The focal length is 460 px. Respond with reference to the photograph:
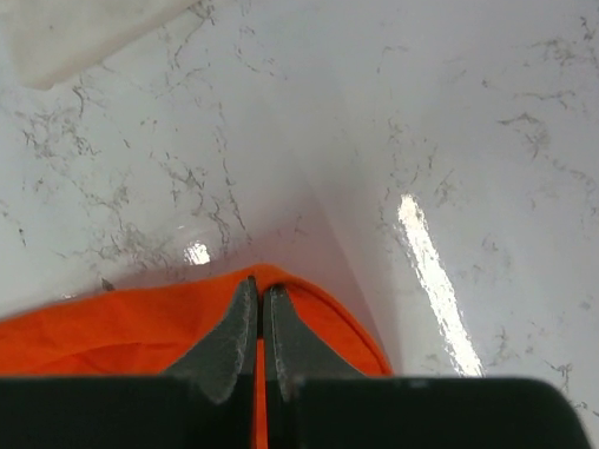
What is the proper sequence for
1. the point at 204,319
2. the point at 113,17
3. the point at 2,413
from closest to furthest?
the point at 2,413 < the point at 113,17 < the point at 204,319

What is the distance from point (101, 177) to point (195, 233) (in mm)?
54

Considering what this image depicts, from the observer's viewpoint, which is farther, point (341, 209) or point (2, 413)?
point (341, 209)

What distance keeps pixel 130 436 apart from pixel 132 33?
199 millimetres

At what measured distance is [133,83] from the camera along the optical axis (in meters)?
0.209

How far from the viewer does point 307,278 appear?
216mm

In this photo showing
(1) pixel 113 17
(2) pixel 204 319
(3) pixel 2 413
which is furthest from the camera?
(2) pixel 204 319

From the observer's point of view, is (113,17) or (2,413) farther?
(113,17)

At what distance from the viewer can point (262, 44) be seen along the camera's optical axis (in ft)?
0.650

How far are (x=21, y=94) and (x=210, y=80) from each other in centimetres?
9.8

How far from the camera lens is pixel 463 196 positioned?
200 mm

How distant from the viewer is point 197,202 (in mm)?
216

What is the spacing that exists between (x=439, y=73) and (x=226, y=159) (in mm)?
97

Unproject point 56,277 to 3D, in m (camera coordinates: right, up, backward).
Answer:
(-0.129, -0.028, -0.234)

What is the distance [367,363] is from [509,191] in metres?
0.097

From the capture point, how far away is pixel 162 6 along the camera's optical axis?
0.186m

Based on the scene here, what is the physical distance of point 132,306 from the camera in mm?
227

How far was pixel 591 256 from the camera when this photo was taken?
0.197 m

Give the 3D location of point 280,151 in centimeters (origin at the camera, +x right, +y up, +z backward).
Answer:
(-0.9, 3.3, -20.6)

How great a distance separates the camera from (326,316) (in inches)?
8.38

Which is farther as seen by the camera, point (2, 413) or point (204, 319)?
point (204, 319)

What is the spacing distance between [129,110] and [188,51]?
0.129 feet

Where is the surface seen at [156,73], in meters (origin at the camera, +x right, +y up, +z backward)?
(-0.065, 0.069, -0.207)
